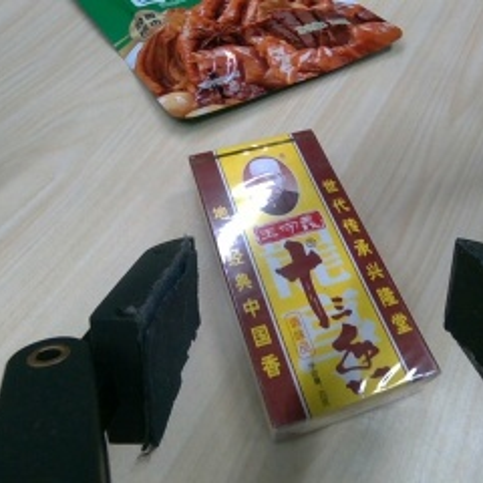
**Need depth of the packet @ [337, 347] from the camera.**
approx. 5.8 inches

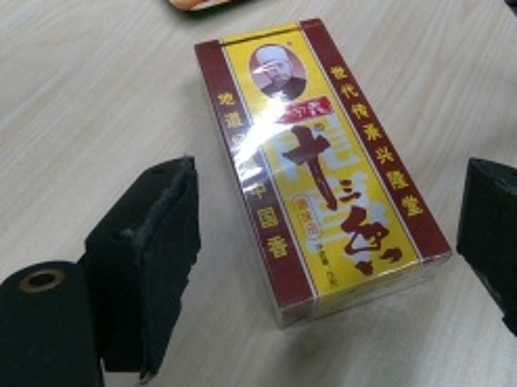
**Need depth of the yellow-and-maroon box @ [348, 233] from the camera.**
approx. 5.8 inches

